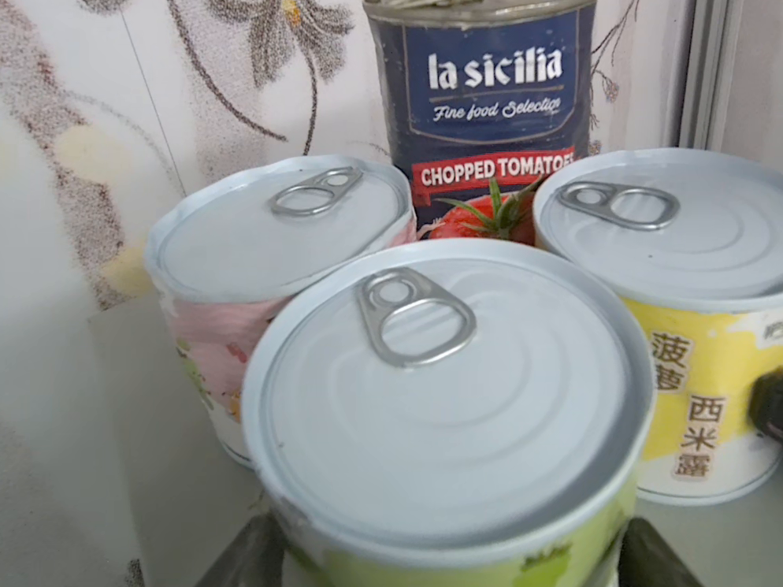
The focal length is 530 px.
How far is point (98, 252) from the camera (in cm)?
31.3
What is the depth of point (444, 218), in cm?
16.7
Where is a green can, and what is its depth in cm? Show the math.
Pixel: (446, 421)
Opposite edges: (258, 475), (636, 475)
Span in the image = 636 - 258 = 378 px
Actual span ≈ 5.7 cm
Distance from the camera = focal length · actual span / span in the image = 530 · 5.7 / 378 = 8.0 cm
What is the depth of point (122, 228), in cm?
31.8
